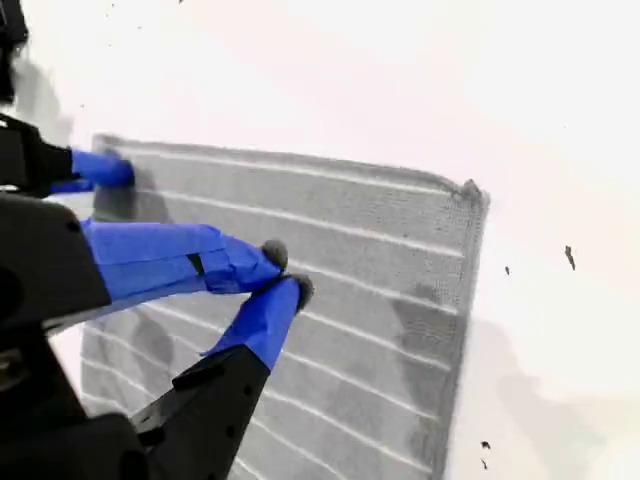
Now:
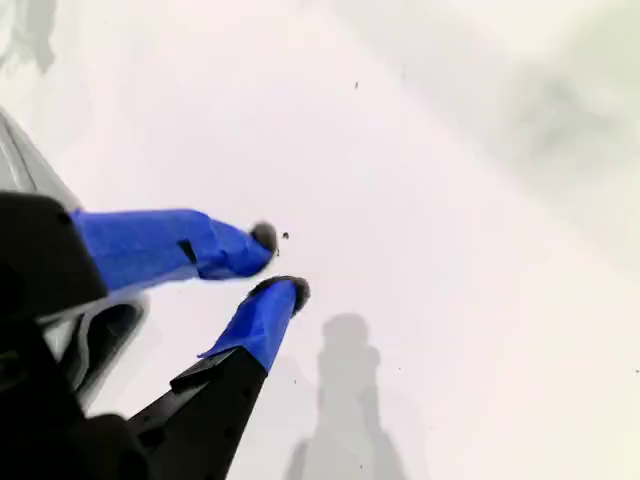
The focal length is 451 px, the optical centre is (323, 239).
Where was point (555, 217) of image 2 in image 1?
out of view
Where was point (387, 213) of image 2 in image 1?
[582, 415]
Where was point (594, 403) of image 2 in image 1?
out of view
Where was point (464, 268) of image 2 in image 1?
out of view
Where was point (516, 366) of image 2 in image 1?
out of view
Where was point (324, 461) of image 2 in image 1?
out of view
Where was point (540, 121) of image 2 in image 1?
out of view
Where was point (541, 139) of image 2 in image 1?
out of view
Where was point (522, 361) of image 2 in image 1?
out of view
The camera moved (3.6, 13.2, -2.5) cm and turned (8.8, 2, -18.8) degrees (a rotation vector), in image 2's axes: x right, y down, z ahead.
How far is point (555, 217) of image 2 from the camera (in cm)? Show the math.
Same point in image 1: out of view, so can't triangulate
Depth: about 16.1 cm
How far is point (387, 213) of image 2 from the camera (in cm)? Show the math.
Same point in image 1: (582, 415)
Lens distortion: small
Without the rotation = (582, 415) rotated by (-8.8, -2, 18.8) degrees = (497, 575)
Disparity in y = 575 - 213 = 362 px
Pixels from centre = 575 - 239 = 336 px
Depth = (focal length * move down - pixels from centre * move ahead) / disparity = (451 * 13.2 - 336 * (-2.5)) / 362 = (5953.2 - (-840)) / 362 = 6793.2 / 362 = 18.8 cm
